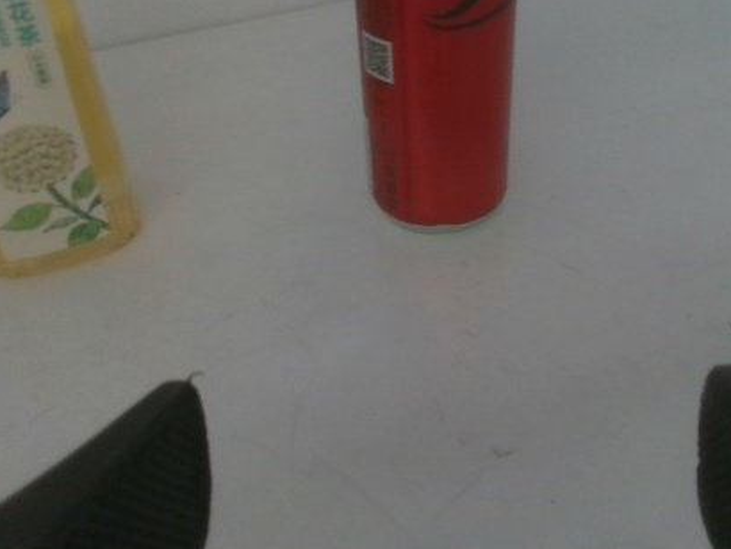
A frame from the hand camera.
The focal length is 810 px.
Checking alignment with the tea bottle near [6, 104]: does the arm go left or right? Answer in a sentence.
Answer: I'd say left.
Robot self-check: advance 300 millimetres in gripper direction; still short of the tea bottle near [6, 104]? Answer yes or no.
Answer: no
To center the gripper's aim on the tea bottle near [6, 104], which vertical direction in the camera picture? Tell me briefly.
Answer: Direction: up.
